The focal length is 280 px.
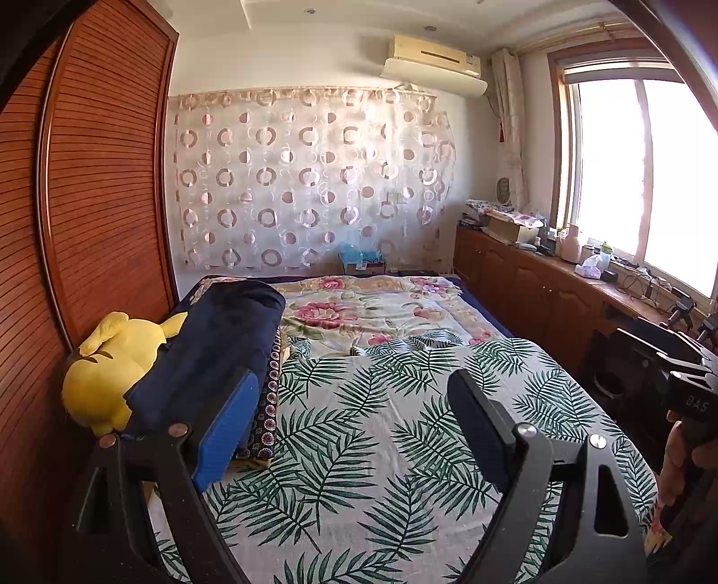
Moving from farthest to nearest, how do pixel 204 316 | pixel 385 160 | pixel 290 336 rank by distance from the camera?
pixel 385 160
pixel 290 336
pixel 204 316

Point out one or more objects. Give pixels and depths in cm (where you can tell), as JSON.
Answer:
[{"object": "floral quilt", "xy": [373, 310], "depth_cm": 122.0}, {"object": "folded navy blanket", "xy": [216, 351], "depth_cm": 32.7}, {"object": "yellow plush toy", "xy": [103, 373]}, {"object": "palm-leaf printed cloth", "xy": [377, 431], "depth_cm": 32.7}, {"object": "wooden wardrobe", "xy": [90, 180]}]

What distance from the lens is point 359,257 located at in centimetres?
202.3

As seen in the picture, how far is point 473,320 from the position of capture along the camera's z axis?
3.840 feet

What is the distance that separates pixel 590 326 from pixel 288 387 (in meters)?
1.406

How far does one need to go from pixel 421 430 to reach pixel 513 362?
25.5 centimetres

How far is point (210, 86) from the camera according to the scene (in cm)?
139.2

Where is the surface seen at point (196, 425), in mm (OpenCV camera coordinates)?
(-48, 38, 70)

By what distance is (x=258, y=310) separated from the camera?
0.393 metres

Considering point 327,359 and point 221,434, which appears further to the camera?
point 327,359

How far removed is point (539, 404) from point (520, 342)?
0.620 ft

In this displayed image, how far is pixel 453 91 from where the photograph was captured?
1672 millimetres

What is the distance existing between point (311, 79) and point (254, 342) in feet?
6.786

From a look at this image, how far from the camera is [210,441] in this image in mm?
67

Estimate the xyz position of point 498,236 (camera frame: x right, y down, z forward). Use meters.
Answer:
(1.021, -0.465, 1.716)

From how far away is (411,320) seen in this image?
1.154 meters

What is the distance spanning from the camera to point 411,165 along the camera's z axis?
190.8 centimetres

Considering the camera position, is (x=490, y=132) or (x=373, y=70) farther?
(x=490, y=132)
